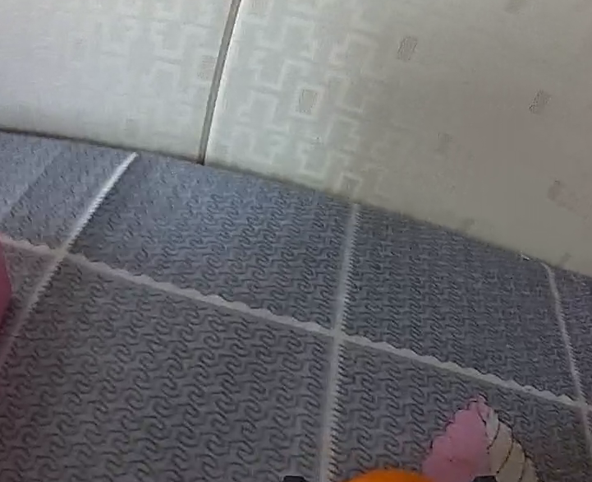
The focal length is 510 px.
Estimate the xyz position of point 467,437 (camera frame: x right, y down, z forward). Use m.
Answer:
(0.055, 0.063, 0.148)

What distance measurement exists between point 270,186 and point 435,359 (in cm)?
10.4

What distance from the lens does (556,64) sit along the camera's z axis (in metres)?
0.186

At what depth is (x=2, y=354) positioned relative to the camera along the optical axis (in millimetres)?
135

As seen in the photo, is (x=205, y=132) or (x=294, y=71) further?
(x=205, y=132)

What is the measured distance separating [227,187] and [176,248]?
0.135 ft

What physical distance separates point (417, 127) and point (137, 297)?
13.6 cm

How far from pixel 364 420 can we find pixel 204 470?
5.2 centimetres

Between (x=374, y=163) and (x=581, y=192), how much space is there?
0.341 feet

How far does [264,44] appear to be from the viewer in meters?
0.202

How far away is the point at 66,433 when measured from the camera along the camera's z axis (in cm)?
12.2

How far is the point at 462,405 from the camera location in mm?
159

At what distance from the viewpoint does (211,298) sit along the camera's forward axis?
0.559 feet

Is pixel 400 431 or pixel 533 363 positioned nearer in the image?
pixel 400 431

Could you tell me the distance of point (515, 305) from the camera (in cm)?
20.7

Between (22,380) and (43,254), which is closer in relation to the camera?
(22,380)

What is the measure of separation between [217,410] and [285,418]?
0.067 ft

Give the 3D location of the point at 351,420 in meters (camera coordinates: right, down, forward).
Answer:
(0.016, 0.054, 0.146)

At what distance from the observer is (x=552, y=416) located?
164 mm

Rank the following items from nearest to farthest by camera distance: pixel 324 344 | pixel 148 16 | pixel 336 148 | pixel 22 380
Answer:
pixel 22 380, pixel 324 344, pixel 148 16, pixel 336 148

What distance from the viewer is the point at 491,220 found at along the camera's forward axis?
0.240 metres

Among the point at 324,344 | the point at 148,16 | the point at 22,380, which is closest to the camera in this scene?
the point at 22,380

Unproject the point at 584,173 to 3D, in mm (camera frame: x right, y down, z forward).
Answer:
(135, -39, 214)
